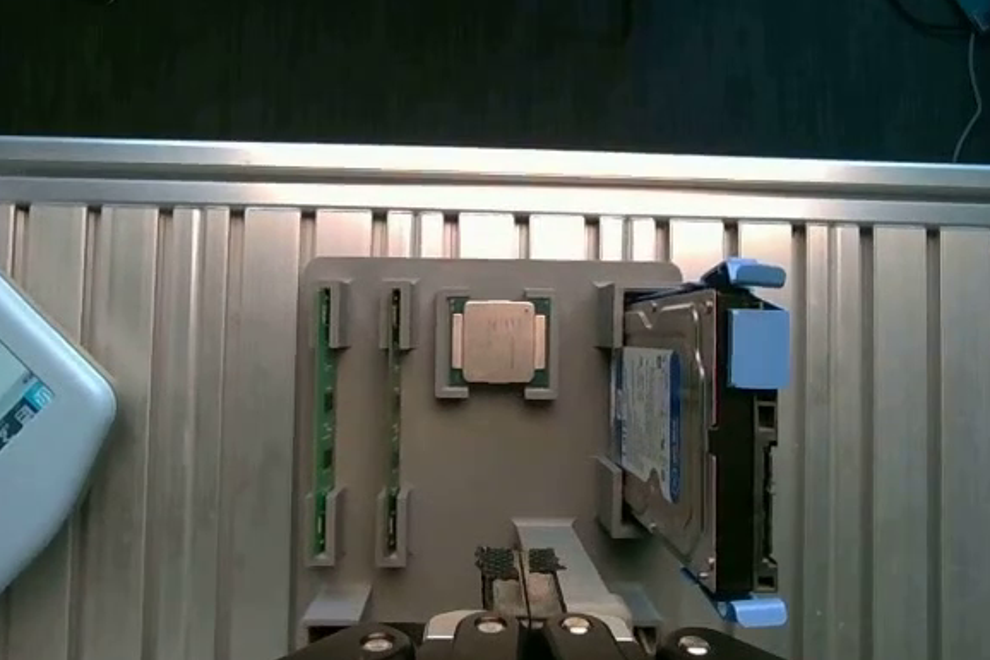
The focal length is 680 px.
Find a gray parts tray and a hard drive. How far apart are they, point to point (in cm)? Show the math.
Gray parts tray: at (494, 455), depth ≈ 36.7 cm
Hard drive: at (703, 360), depth ≈ 23.3 cm
Difference across the image ≈ 9.4 cm
Depth difference = 36.7 - 23.3 = 13.4 cm
Distance = √(difference across the image² + depth difference²) = √(9.4² + 13.4²) = 16.4 cm
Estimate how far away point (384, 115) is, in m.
1.217
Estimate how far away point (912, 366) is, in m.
0.387
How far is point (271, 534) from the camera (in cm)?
36.7
